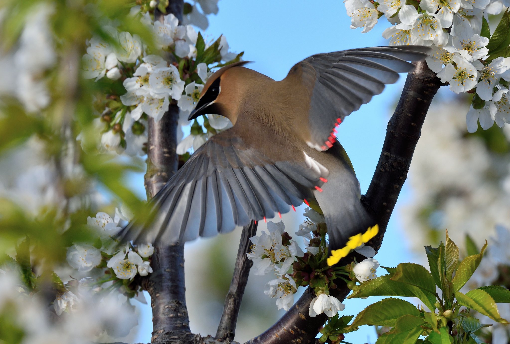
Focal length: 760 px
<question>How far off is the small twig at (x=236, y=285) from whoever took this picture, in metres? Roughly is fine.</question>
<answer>0.52 m</answer>
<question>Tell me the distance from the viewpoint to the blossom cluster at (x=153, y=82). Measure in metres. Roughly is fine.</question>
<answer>0.53 m</answer>
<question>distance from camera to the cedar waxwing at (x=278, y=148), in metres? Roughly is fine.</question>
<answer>0.47 m</answer>
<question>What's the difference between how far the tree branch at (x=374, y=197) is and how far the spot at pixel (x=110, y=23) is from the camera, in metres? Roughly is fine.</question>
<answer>0.13 m</answer>
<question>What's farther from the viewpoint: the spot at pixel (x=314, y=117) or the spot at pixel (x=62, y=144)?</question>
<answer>The spot at pixel (x=314, y=117)</answer>
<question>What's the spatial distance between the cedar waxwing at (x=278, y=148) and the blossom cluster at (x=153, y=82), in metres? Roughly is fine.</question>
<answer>0.12 m</answer>
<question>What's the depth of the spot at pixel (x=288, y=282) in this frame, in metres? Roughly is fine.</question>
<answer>0.42 m</answer>
